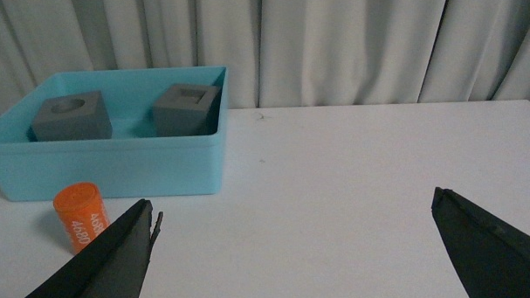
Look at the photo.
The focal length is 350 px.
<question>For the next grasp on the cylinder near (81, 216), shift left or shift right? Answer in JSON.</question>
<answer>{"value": "left"}</answer>
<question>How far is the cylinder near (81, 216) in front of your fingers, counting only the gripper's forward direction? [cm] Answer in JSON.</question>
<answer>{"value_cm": 18.7}</answer>
